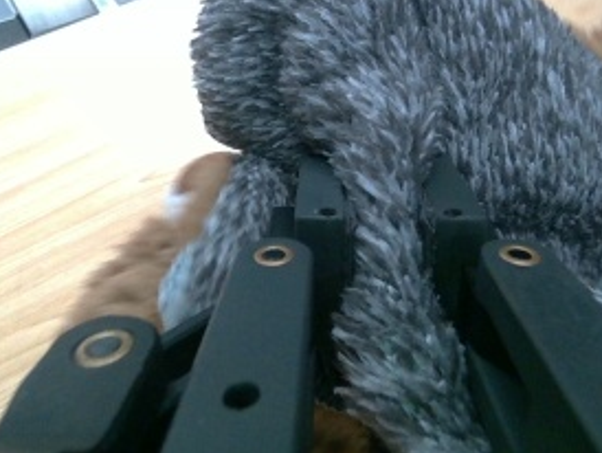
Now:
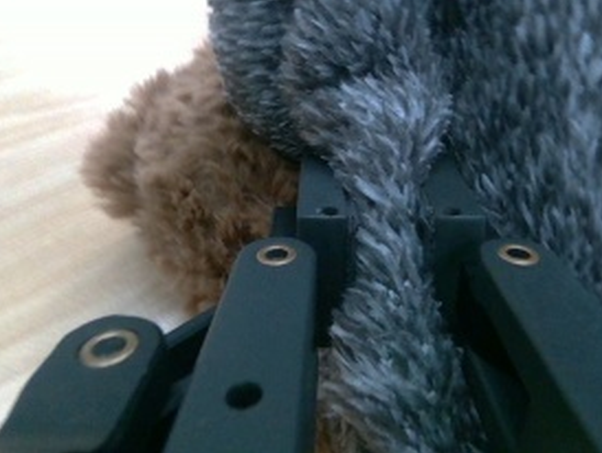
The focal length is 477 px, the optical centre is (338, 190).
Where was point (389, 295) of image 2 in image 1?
moved
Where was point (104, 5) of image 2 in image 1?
[135, 183]
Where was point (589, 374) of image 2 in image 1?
on the gripper
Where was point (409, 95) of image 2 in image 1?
moved
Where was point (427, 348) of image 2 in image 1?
moved
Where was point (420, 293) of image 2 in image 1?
moved
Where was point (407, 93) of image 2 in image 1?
moved
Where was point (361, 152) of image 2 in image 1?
moved
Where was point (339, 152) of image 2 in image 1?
moved
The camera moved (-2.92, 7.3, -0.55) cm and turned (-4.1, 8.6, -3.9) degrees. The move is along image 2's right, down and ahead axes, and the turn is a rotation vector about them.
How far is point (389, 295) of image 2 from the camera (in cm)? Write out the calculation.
Same point in image 1: it moved, so can't triangulate
Depth by eye ≈ 8.2 cm
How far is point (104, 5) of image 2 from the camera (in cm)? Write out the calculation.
Same point in image 1: (135, 183)
Lens distortion: small
Without the rotation = (135, 183) rotated by (4.1, -8.6, 3.9) degrees = (45, 129)
Parallax in y = 129 - 5 = 124 px
Pixels from centre = 129 - 190 = -61 px
Depth = (focal length * move down - pixels from centre * move ahead) / parallax = (477 * 7.3 - (-61) * (-0.55)) / 124 = (3482.1 - 33.55) / 124 = 3448.55 / 124 = 27.8 cm
